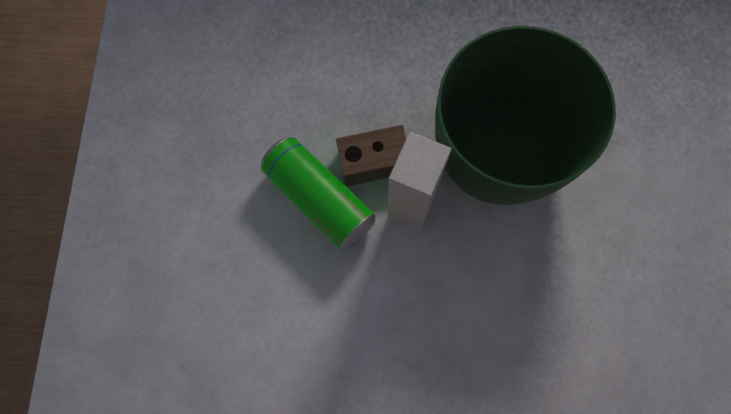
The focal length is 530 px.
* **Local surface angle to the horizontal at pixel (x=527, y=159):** 0 degrees
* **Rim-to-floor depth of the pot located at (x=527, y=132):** 5.2 in
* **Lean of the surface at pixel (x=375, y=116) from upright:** 90 degrees
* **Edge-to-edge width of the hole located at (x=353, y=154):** 0.7 in
